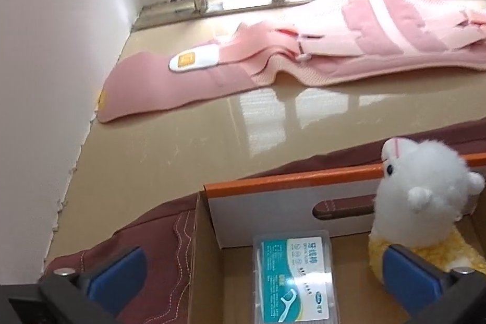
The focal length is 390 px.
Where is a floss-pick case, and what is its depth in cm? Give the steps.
Pixel: (297, 290)
Endpoints: (254, 288), (333, 283)
Span in pixels = sqrt((333 - 254)^2 + (288 - 283)^2) = 79 px
Physical span ≈ 5.5 cm
Distance = focal length * physical span / span in pixels = 390 * 5.5 / 79 = 27.2 cm
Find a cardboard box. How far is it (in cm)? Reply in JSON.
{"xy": [206, 261], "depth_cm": 25.8}
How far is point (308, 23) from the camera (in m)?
0.554
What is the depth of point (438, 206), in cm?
20.2
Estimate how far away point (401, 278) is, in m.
0.120
